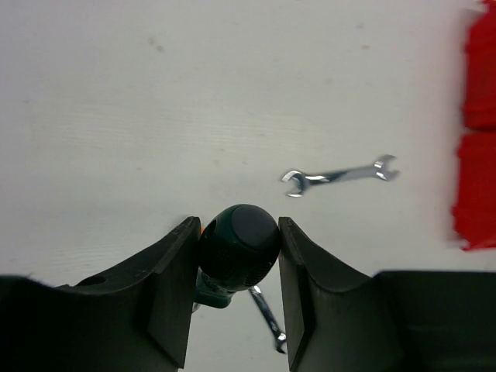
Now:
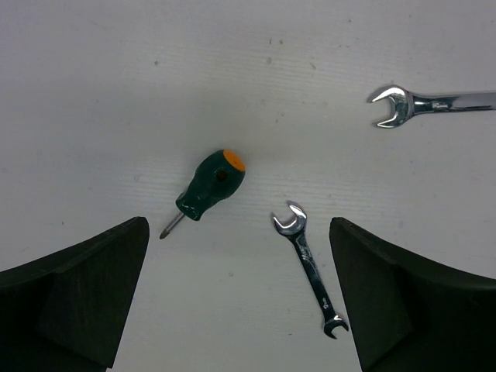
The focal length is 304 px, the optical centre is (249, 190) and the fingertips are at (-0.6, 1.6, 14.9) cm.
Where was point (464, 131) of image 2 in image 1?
[339, 192]
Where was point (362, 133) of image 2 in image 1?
[279, 201]
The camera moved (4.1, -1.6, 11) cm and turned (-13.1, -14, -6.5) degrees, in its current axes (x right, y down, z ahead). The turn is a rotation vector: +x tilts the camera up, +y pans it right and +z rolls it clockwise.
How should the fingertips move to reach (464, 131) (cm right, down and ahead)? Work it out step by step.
Same point in image 1: (339, 192)
Lens distortion: small, but the point shifts too little to triangulate reliably
Estimated depth ≈ 24.0 cm
Right of the camera ≈ 17.2 cm
Down from the camera ≈ -4.7 cm
From the fingertips = (right, down, depth) - fingertips = (17.2, -4.7, 24.0) - (-0.6, 1.6, 14.9) = (17.8, -6.3, 9.1) cm
Between the fingers? no
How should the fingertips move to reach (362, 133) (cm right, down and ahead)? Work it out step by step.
Same point in image 1: (279, 201)
Lens distortion: small
With the camera's turn undone = (279, 201) rotated by (13.1, 14, 6.5) degrees = (361, 137)
Disparity in y = 137 - 133 = 4 px, too small to triangulate
Estimated depth ≈ 23.9 cm
Right of the camera = (x - centre x) · depth / focal length = (362 - 249) · 23.9 / 304 = 8.9 cm
Down from the camera = (y - centre y) · depth / focal length = (133 - 190) · 23.9 / 304 = -4.5 cm
From the fingertips = (right, down, depth) - fingertips = (8.9, -4.5, 23.9) - (-0.6, 1.6, 14.9) = (9.5, -6.1, 9.0) cm
Between the fingers? no
